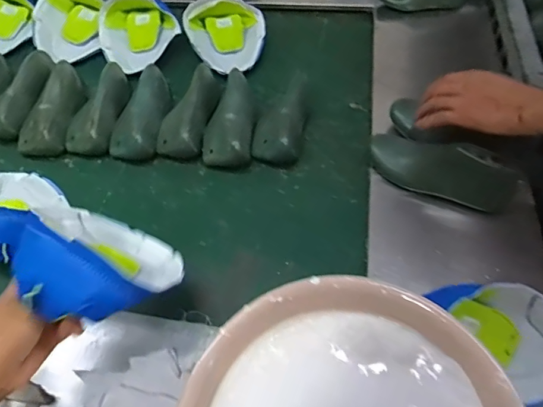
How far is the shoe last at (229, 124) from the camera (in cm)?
80.3
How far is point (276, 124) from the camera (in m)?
0.765
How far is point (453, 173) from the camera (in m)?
0.627
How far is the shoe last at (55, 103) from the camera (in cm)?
84.6
